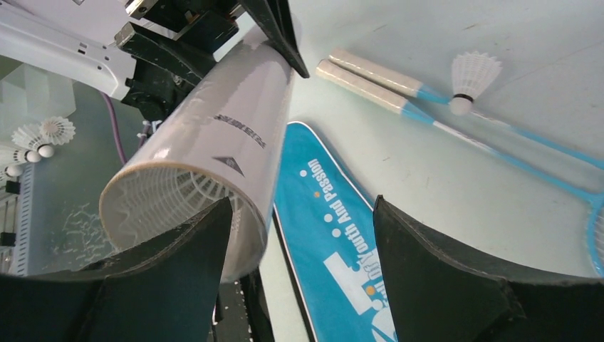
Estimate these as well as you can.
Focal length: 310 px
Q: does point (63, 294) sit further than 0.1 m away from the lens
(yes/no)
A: no
